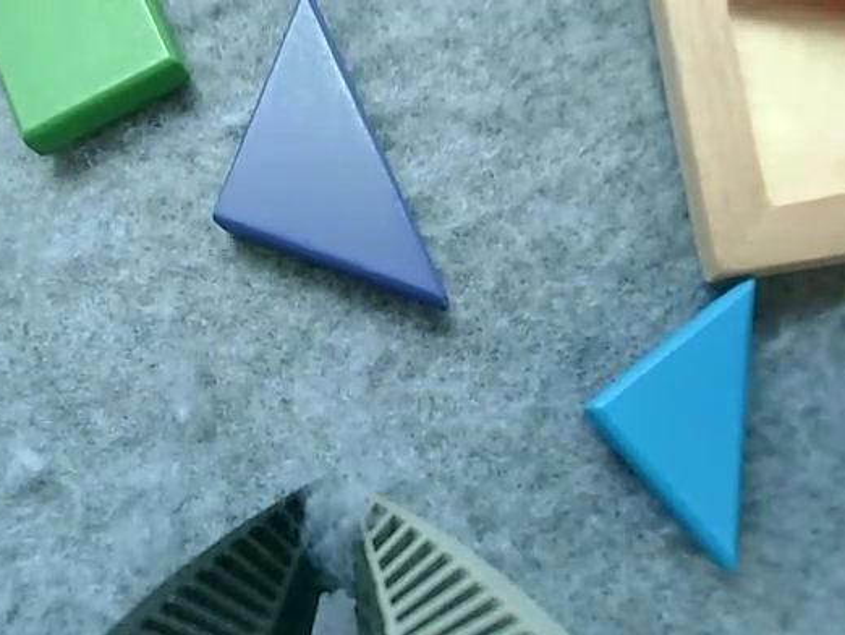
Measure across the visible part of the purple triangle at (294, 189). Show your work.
True size: about 3.2 cm
Edge pixels: (218, 224), (380, 151)
Size in pixels = sqrt((380 - 218)^2 + (224 - 151)^2) = 178 px
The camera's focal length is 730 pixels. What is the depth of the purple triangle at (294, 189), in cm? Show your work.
Distance from the camera = focal length * true size / size in pixels = 730 * 3.2 / 178 = 13.1 cm
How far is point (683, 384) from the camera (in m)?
0.118
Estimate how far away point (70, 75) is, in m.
0.142
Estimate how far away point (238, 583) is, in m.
0.103
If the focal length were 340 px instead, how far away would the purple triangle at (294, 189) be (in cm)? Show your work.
Distance from the camera = focal length * true size / size in pixels = 340 * 3.2 / 178 = 6.1 cm
